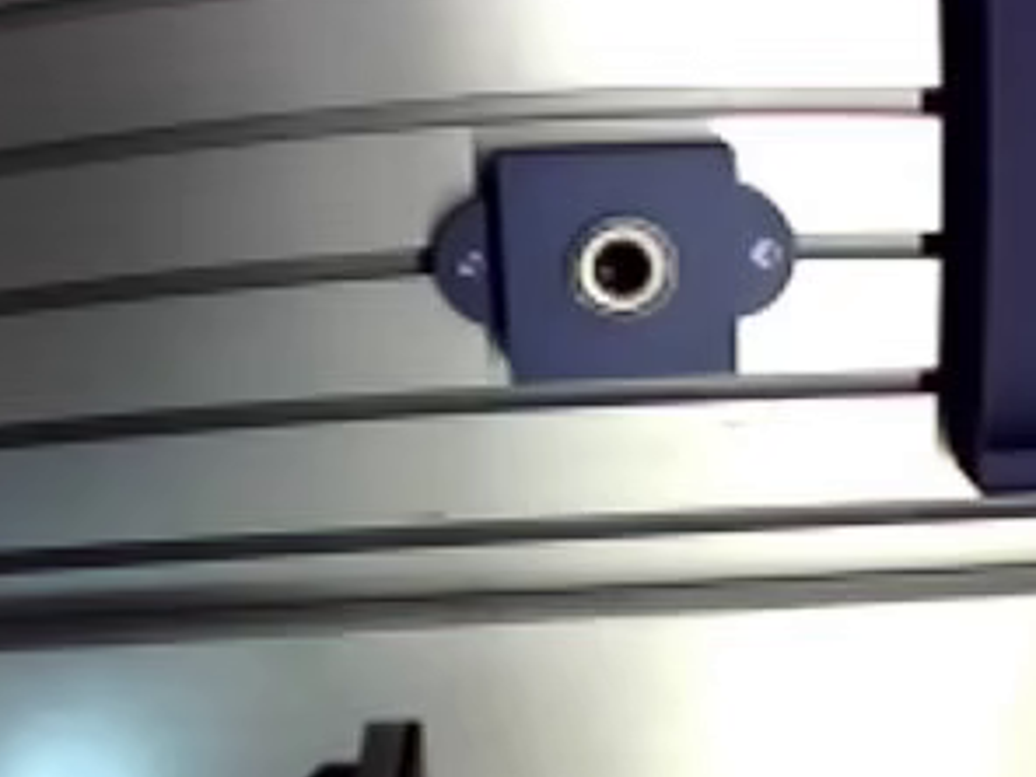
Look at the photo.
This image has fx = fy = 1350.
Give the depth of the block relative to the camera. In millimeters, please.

423

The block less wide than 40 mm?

no

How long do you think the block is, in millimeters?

117

